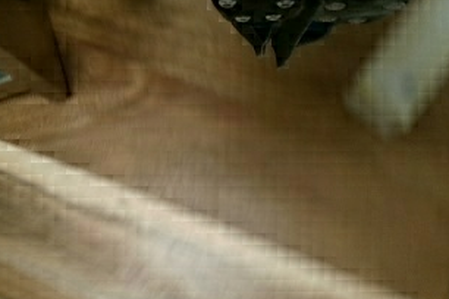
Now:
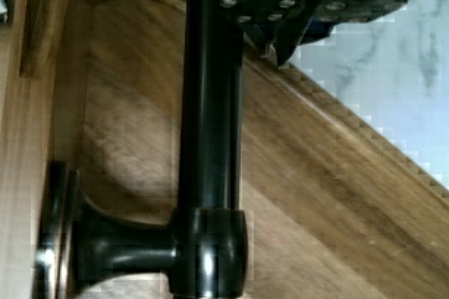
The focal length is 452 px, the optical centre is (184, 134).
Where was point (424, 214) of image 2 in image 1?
out of view
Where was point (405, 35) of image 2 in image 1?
out of view
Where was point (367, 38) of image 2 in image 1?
out of view
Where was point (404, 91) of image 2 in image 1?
out of view
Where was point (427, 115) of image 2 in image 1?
out of view
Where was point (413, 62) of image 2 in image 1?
out of view
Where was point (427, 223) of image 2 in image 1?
out of view
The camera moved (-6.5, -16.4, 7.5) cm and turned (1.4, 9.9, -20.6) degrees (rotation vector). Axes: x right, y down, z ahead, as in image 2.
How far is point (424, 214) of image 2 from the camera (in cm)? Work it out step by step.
Same point in image 1: out of view, so can't triangulate
Depth ≈ 23.2 cm
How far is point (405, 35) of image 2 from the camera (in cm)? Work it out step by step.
Same point in image 1: out of view, so can't triangulate
Depth ≈ 25.7 cm
